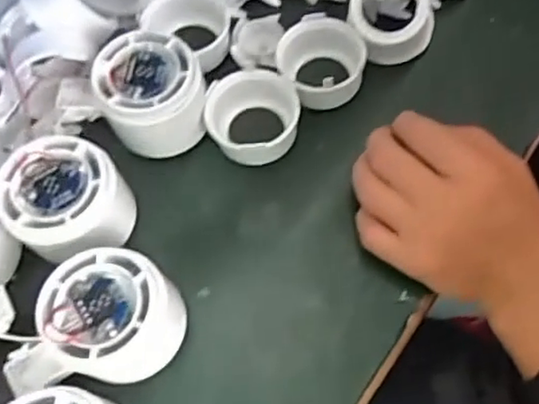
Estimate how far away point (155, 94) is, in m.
0.335
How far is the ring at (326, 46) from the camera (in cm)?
38.4
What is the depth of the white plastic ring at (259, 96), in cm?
37.3
